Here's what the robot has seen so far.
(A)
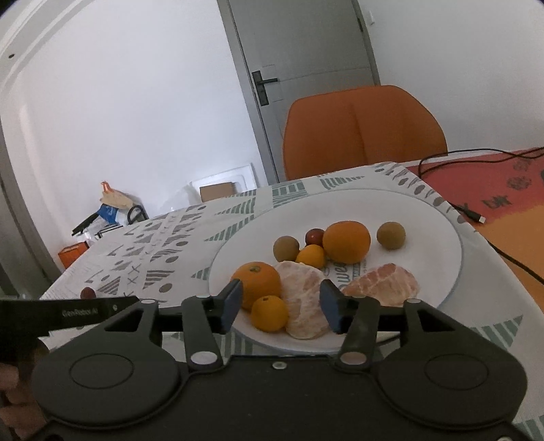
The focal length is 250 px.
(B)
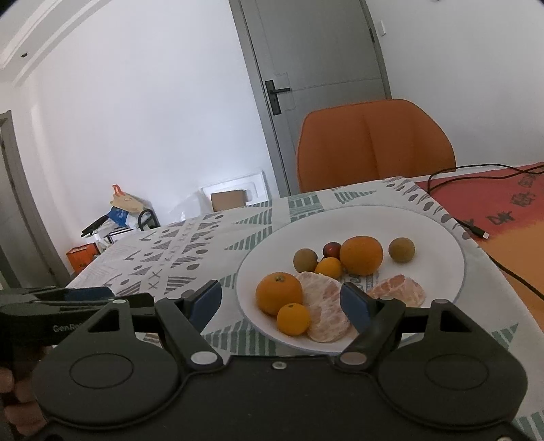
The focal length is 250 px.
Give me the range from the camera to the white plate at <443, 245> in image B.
Around 7.8 inches.
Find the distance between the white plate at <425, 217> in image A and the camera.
Around 8.0 inches.
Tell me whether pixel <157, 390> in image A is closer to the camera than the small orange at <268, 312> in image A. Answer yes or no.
Yes.
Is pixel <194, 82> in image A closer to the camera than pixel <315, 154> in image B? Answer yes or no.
No.
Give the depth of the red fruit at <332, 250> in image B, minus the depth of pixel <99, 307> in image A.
4.6 inches.
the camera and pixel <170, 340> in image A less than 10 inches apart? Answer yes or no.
Yes.
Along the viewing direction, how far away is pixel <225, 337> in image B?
Around 8.4 inches.
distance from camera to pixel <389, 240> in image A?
Around 8.4 inches.
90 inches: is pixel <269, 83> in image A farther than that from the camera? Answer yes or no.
No.
